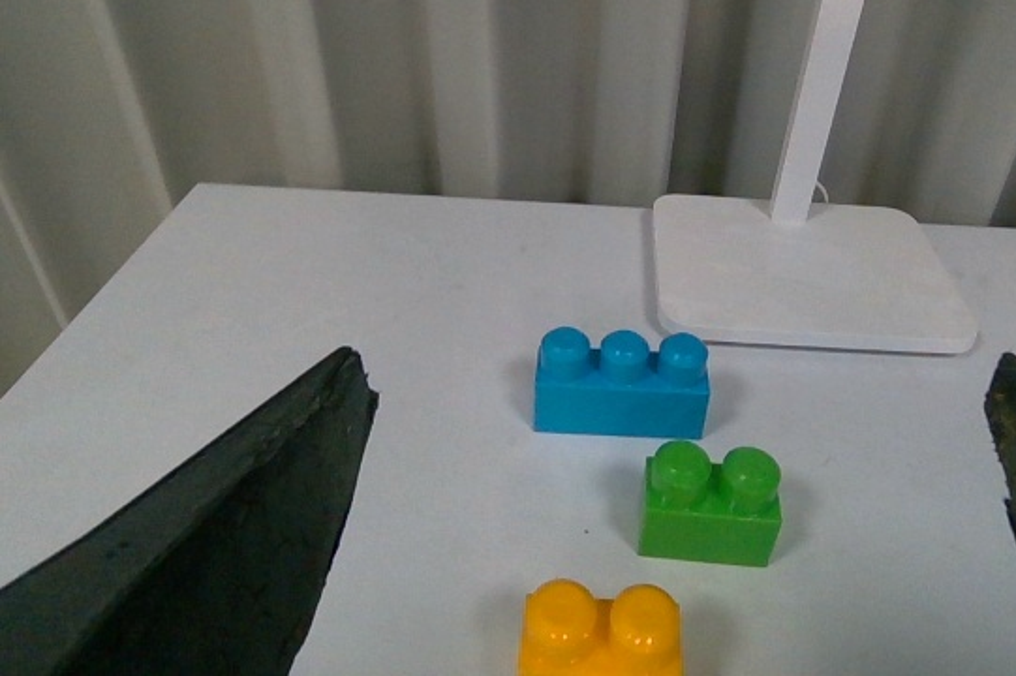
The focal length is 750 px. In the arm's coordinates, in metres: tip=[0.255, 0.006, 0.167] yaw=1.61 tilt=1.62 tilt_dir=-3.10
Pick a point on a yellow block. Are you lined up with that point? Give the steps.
Yellow block: pixel (601, 633)
Where the gripper would land, going straight down: below the picture
Error right in the picture ≈ -0.004 m
Error up in the picture ≈ 0.103 m
Picture right, in the arm's axes = (cos(yaw), sin(yaw)) = (cos(1.61), sin(1.61)) = (-0.039, 0.999)
Picture up, in the arm's axes = (-sin(yaw), cos(yaw)) = (-0.999, -0.039)
Move = error right * picture right + error up * picture up = -0.004 * (-0.039, 0.999) + 0.103 * (-0.999, -0.039) = (-0.103, -0.008) m
New position = tip + move = (0.255, 0.006) + (-0.103, -0.008) = (0.152, -0.002) m
Distance to move = sqrt((-0.103)^2 + (-0.008)^2) = 0.103 m
Lined up (within 0.02 m)? 0.103 >= 0.02, so no
